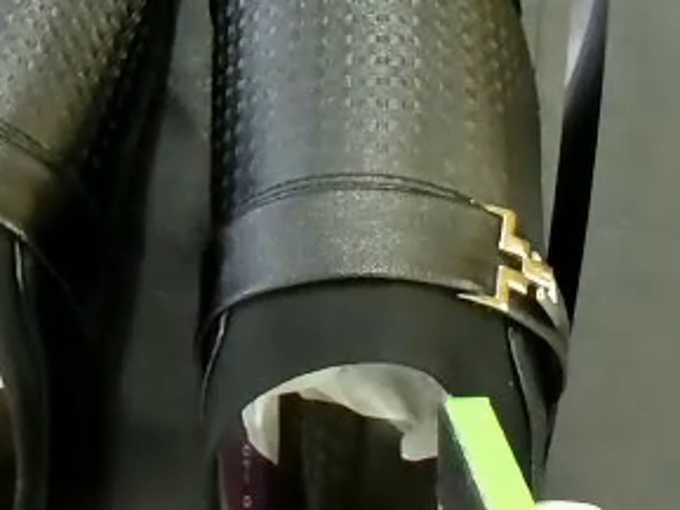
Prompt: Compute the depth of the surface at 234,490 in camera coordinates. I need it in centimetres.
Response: Around 16.8 cm.

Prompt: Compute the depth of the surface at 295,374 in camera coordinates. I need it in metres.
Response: It's about 0.163 m away.

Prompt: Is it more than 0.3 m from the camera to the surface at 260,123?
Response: nope

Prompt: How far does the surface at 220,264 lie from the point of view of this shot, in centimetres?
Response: Its depth is about 18.2 cm.

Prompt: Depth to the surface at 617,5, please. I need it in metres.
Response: It's 0.244 m away.

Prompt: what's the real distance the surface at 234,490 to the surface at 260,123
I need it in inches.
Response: Somewhere around 3.1 in.

